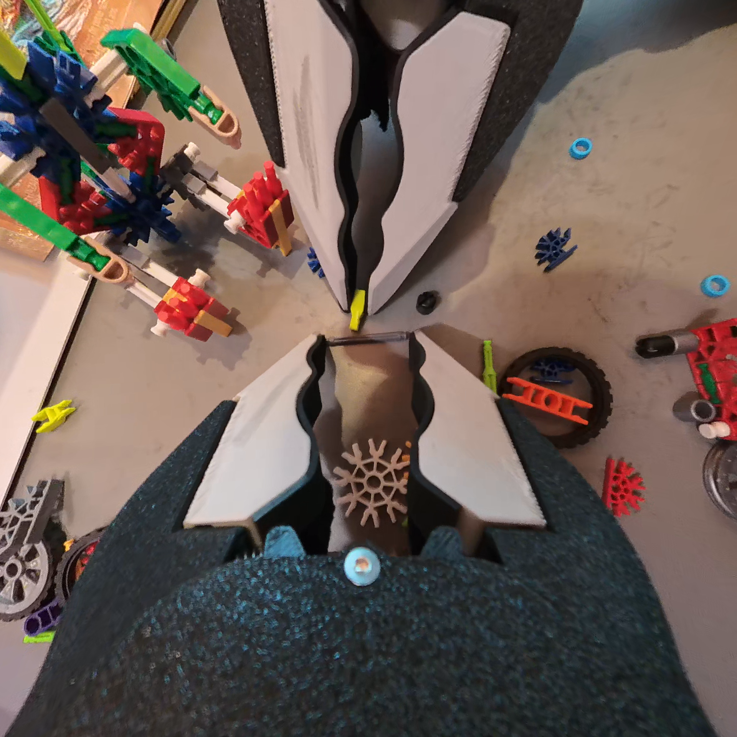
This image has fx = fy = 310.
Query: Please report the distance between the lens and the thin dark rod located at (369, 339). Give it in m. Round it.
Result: 0.15 m.
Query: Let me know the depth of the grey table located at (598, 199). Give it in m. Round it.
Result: 0.15 m.
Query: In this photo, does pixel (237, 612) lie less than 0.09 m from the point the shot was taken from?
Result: Yes.
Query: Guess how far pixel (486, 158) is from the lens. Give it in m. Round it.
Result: 0.09 m.
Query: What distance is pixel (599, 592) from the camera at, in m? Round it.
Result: 0.05 m.
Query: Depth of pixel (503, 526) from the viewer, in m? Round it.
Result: 0.06 m.
